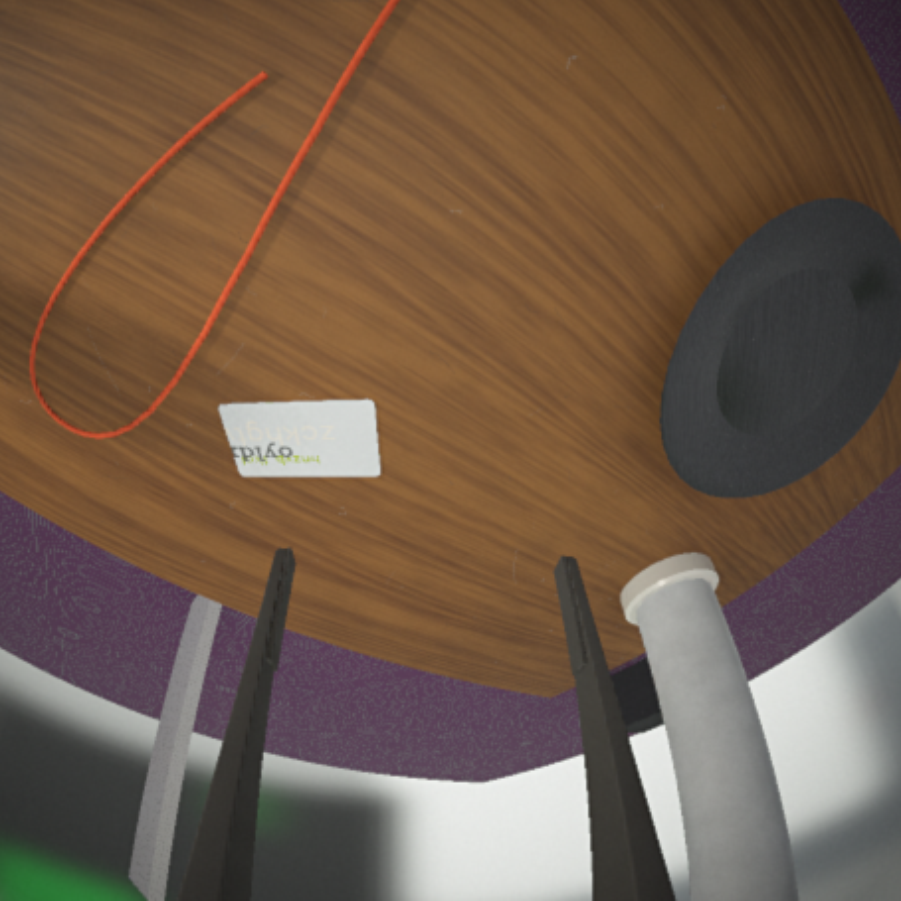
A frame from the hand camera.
Query: How far sideways must you move the gripper to be aligned with the plate seen at (787, 349)?
A) right 214 mm
B) left 214 mm
Result: A
Query: How far sideways must you move the gripper to be aligned with the card seen at (303, 438)?
A) right 65 mm
B) left 65 mm
Result: B
Query: How far sideways must you move the gripper to be aligned with point (460, 664)?
A) left 47 mm
B) right 47 mm
Result: B
Query: How far sideways must you move the gripper to be aligned with point (218, 424)?
A) right 114 mm
B) left 114 mm
Result: B
Query: Give me the depth of the plate seen at (787, 349).
A) 462 mm
B) 215 mm
Result: B
Query: What advance is still needed to bring the fingertips level with the card seen at (303, 438)?
A) 461 mm
B) 58 mm
C) 231 mm
D) 116 mm
Result: D
Query: fingertips to point (218, 424), forward component along the tool axis only?
A) 301 mm
B) 483 mm
C) 187 mm
D) 117 mm
Result: D
